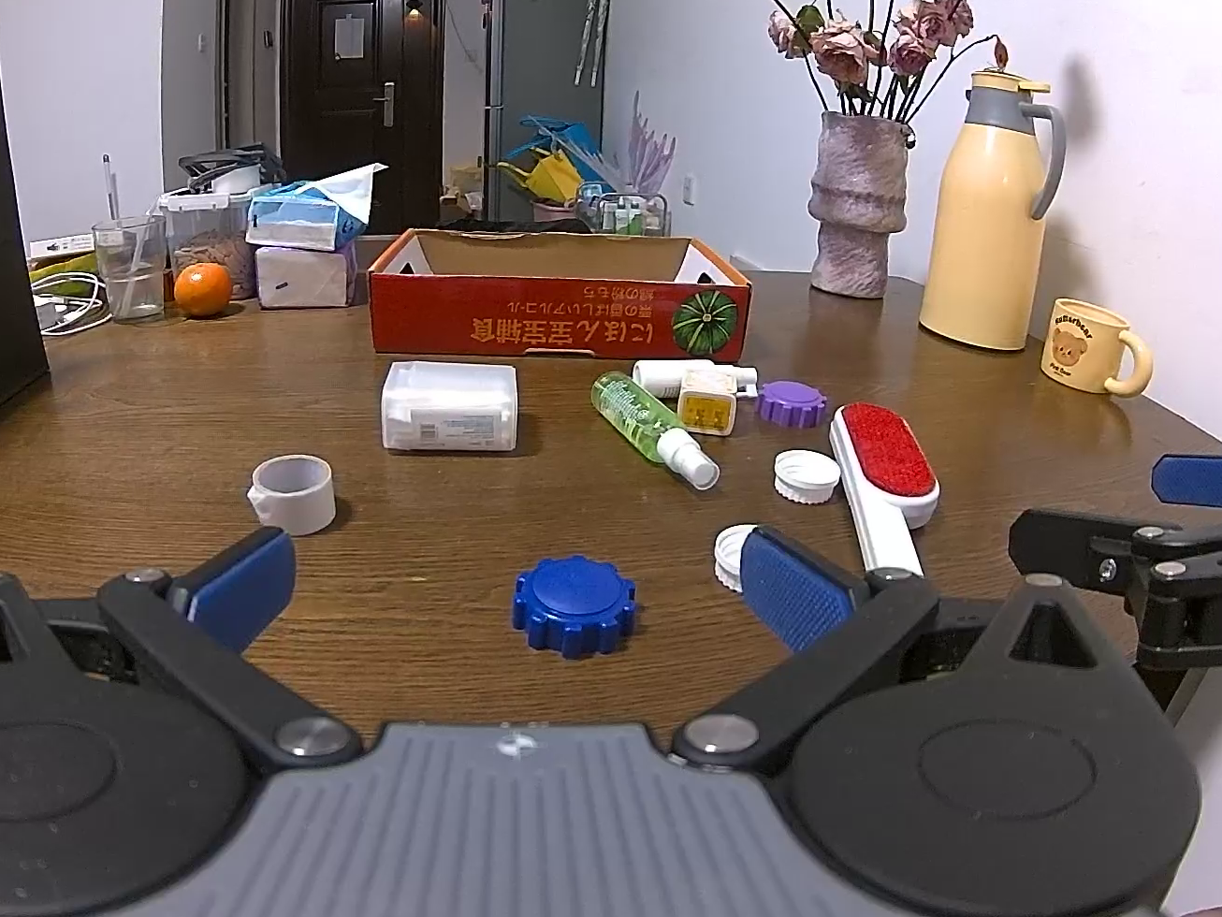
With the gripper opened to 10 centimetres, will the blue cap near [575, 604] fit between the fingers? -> yep
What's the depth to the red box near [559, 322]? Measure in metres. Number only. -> 0.589
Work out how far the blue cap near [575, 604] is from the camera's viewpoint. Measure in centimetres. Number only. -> 27.6
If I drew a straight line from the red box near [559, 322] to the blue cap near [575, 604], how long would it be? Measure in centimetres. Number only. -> 34.0
